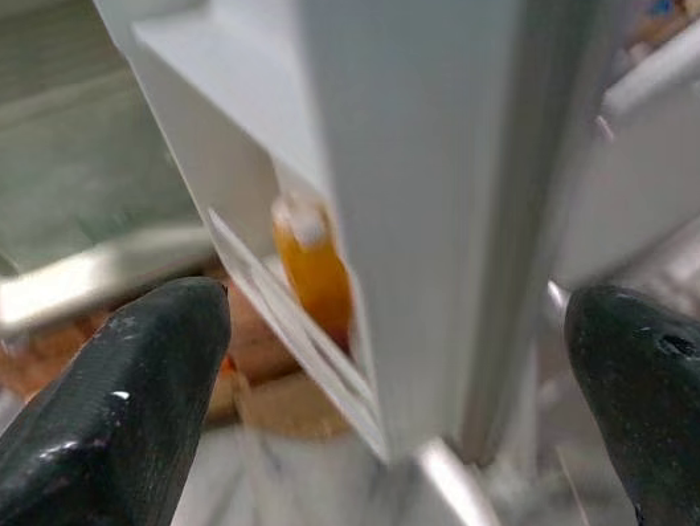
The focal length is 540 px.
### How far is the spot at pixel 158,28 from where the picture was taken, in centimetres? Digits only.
42.4

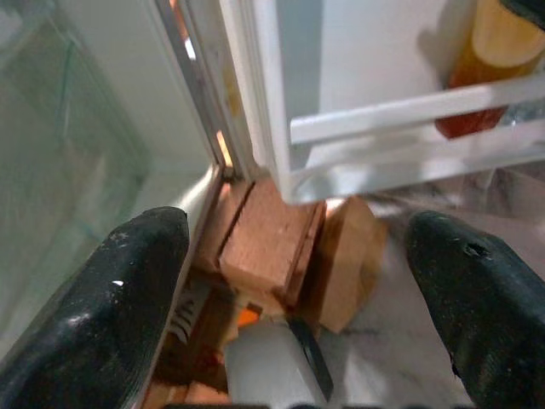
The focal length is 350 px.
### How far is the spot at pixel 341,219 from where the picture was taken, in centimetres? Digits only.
62.6

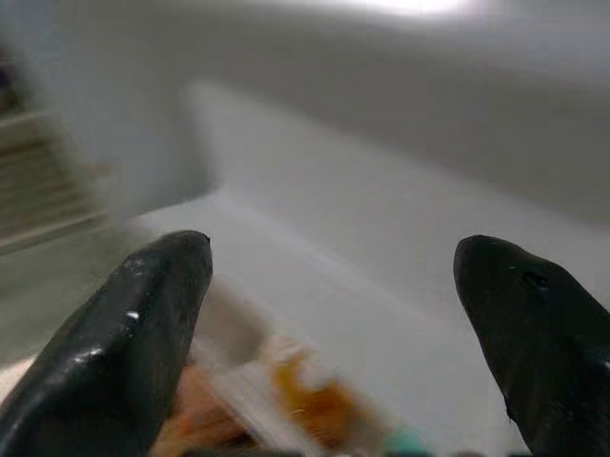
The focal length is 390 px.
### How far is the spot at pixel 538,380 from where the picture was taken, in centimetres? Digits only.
6.7

